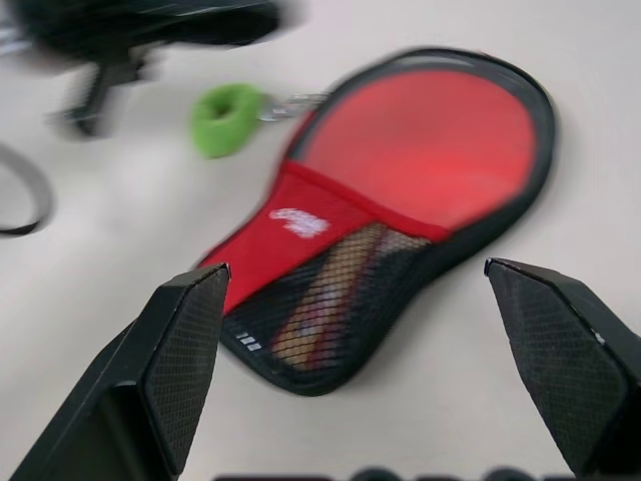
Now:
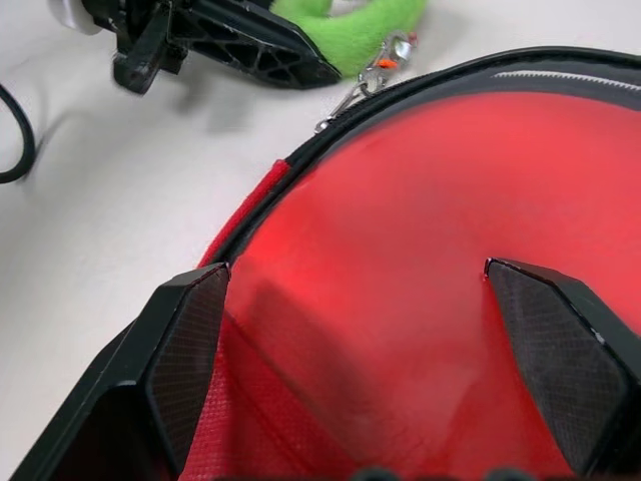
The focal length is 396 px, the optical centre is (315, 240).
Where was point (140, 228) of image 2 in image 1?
[76, 261]
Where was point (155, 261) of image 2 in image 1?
[87, 276]
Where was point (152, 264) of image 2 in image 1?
[86, 278]
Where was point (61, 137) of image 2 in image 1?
[17, 218]
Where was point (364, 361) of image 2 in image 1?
hidden
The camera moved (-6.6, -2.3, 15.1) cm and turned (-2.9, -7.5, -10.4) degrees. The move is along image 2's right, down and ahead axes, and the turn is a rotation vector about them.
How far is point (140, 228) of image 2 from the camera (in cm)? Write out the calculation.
Same point in image 1: (76, 261)
Lens distortion: small
Corrected for the turn = (76, 261) rotated by (2.9, 7.5, 10.4) degrees = (143, 204)
Parallax in y = 204 - 228 = -24 px
Pixels from centre = 204 - 240 = -36 px
Depth = (focal length × move down - pixels from centre × move ahead) / parallax = (396 × (-2.3) - (-36) × 15.1) / (-24) = (-910.8 - (-543.6)) / (-24) = -367.2 / (-24) = 15.3 cm
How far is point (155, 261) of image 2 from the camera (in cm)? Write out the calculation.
Same point in image 1: (87, 276)
Lens distortion: small
Corrected for the turn = (87, 276) rotated by (2.9, 7.5, 10.4) degrees = (151, 220)
Parallax in y = 220 - 261 = -41 px
Pixels from centre = 220 - 240 = -20 px
Depth = (focal length × move down - pixels from centre × move ahead) / parallax = (396 × (-2.3) - (-20) × 15.1) / (-41) = (-910.8 - (-302)) / (-41) = -608.8 / (-41) = 14.8 cm
